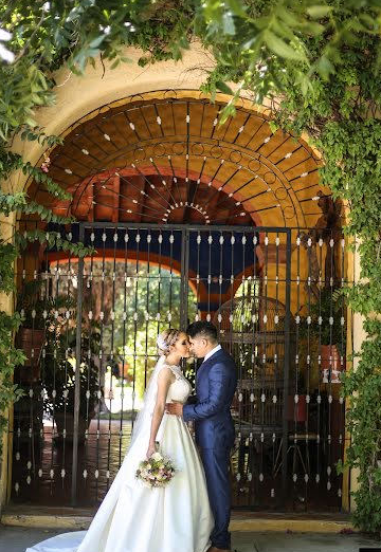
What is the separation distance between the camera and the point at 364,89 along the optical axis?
7.42m

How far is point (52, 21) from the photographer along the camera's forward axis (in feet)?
17.6

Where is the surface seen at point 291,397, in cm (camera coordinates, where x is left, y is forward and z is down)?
(-111, 1000, 133)

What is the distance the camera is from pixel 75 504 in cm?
806

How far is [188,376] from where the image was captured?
10567mm

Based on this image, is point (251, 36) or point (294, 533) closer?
point (251, 36)

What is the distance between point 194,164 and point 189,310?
5763 mm

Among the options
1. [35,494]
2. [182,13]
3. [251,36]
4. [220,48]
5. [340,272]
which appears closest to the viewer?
[251,36]

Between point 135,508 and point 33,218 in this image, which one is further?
point 33,218

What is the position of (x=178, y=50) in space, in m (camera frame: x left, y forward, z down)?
(0.07, 5.01, -1.24)

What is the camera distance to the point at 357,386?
748 cm

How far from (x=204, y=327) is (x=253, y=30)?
299 cm

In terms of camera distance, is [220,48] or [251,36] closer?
[251,36]

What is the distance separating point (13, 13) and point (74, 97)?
2.08 meters

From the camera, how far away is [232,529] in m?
7.76

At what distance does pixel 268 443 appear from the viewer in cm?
1055

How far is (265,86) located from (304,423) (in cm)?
635

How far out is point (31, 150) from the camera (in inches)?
312

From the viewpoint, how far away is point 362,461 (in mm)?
7417

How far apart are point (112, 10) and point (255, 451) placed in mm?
6727

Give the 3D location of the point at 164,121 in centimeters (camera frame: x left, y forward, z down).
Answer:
(30, 1055, -180)

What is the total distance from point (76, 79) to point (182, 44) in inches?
138

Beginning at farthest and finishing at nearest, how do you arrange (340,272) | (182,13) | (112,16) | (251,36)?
(340,272), (182,13), (112,16), (251,36)
